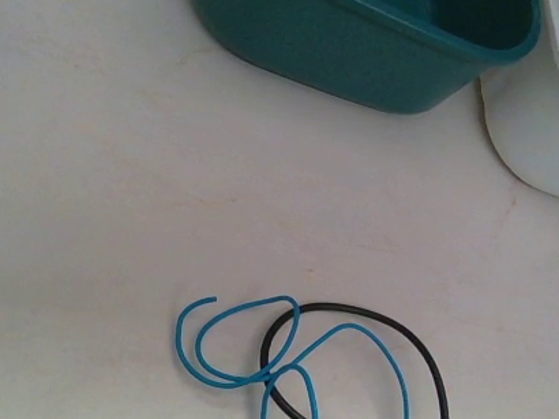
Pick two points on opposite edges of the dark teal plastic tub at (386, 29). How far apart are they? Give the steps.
Real span ≈ 14.6 cm
Edges: (209, 30), (537, 30)
Span in pixels = 537 - 209 = 328 px
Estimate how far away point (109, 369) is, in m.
0.17
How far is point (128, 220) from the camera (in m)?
0.19
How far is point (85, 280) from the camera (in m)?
0.18
